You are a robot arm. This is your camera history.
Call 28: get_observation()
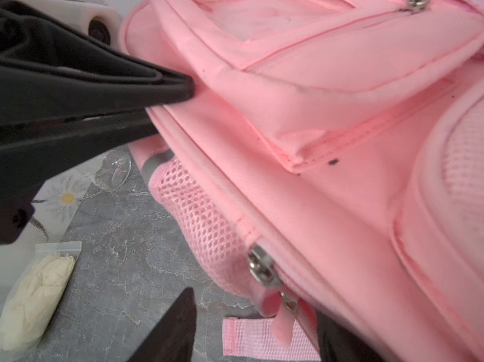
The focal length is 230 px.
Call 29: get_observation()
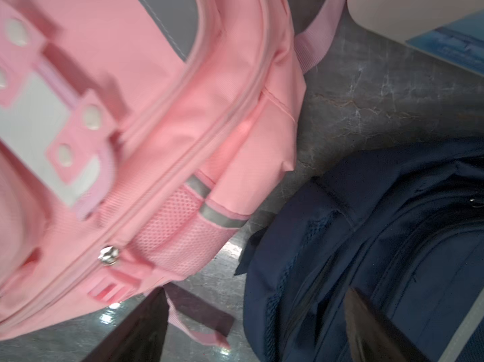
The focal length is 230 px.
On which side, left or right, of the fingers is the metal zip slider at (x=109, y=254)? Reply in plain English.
Left for the metal zip slider at (x=109, y=254).
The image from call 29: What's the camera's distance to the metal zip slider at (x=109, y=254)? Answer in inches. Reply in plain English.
It's about 6.0 inches away.
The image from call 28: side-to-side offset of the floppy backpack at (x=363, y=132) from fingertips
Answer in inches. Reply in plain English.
Close to 1.7 inches right.
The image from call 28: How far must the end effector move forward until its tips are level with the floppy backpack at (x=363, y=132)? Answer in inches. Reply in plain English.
Estimated 1.0 inches.
